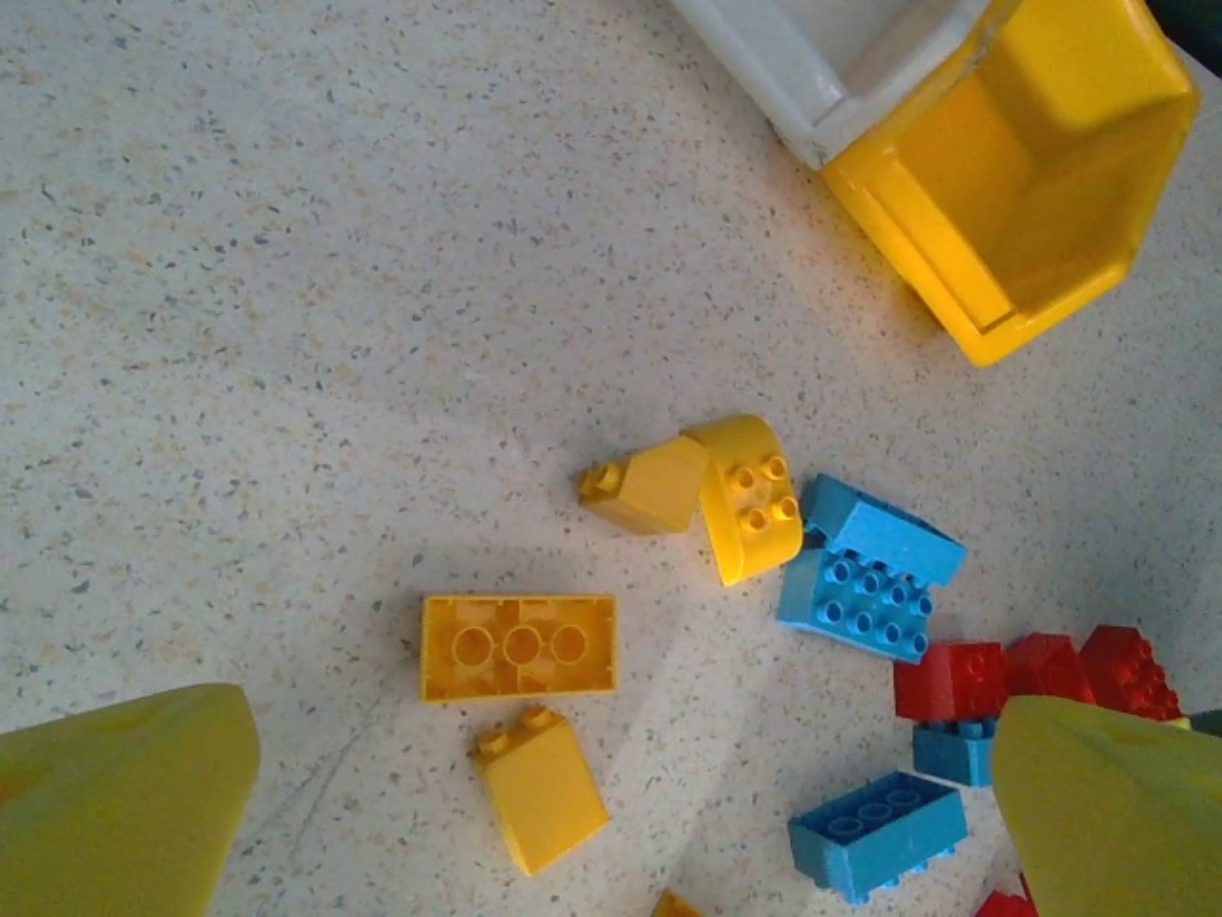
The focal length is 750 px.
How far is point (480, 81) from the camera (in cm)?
27.7
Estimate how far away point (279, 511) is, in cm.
22.7
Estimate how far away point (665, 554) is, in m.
0.285
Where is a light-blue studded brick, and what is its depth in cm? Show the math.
Location: (854, 520)
Edges: (867, 558), (892, 507)
Span in the image = √((892 - 867)² + (558 - 507)²) = 57 px
True span ≈ 2.3 cm
Depth = focal length · true span / span in the image = 750 · 2.3 / 57 = 30.3 cm
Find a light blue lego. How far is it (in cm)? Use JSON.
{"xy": [881, 831], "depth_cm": 27.3}
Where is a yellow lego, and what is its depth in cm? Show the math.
Location: (531, 765)
Edges: (515, 728), (566, 852)
Span in the image = √((566 - 515)² + (852 - 728)²) = 134 px
True span ≈ 4.2 cm
Depth = focal length · true span / span in the image = 750 · 4.2 / 134 = 23.5 cm
